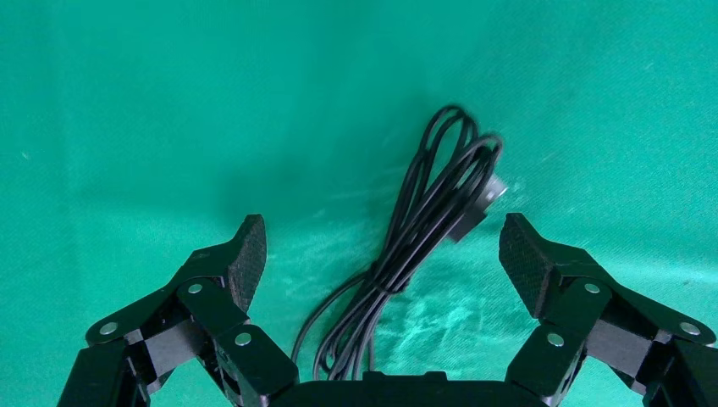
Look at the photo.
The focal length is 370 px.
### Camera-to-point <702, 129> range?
0.164 m.

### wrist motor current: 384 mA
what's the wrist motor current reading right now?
the wrist motor current is 384 mA.

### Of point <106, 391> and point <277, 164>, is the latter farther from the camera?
Yes.

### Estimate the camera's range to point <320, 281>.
0.172 m.

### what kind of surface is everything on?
it's a green surface that looks like slightly wrinkled fabric.

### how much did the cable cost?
i can't tell the price from a photo.

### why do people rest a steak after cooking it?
resting helps the meat hold on to more of its juices when you cut it.

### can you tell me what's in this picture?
a bundled black cable with a metal-tipped plug lies on a green cloth-like surface, between the two open black fingers of a gripper.

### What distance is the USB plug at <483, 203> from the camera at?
0.159 m.

